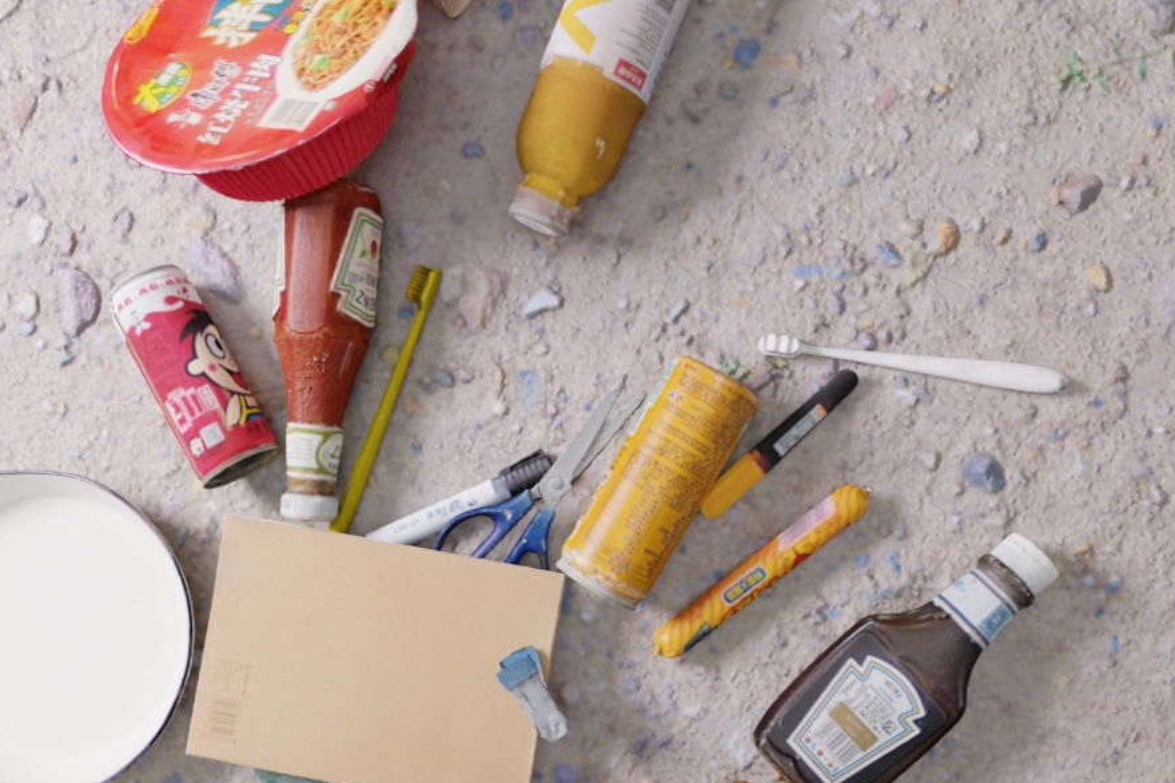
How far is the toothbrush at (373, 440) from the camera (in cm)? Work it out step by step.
Edge pixels: (430, 268), (334, 530)
Actual span across the line of sight ≈ 17.5 cm
Span in pixels = √((430 - 334)² + (530 - 268)²) = 279 px
Focal length ≈ 1230 px
Depth = focal length × actual span / span in pixels = 1230 × 17.5 / 279 = 77.2 cm
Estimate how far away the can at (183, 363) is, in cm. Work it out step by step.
Edge pixels: (137, 272), (247, 475)
Actual span across the line of sight ≈ 14.3 cm
Span in pixels = √((247 - 137)² + (475 - 272)²) = 231 px
Depth = focal length × actual span / span in pixels = 1230 × 14.3 / 231 = 76.1 cm
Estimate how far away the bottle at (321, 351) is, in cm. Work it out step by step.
Edge pixels: (338, 180), (303, 522)
Actual span across the line of sight ≈ 21.0 cm
Span in pixels = √((338 - 303)² + (522 - 180)²) = 344 px
Depth = focal length × actual span / span in pixels = 1230 × 21.0 / 344 = 75.1 cm
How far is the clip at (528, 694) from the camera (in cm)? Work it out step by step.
Edge pixels: (514, 651), (552, 742)
Actual span across the line of sight ≈ 5.7 cm
Span in pixels = √((552 - 514)² + (742 - 651)²) = 99 px
Depth = focal length × actual span / span in pixels = 1230 × 5.7 / 99 = 70.8 cm
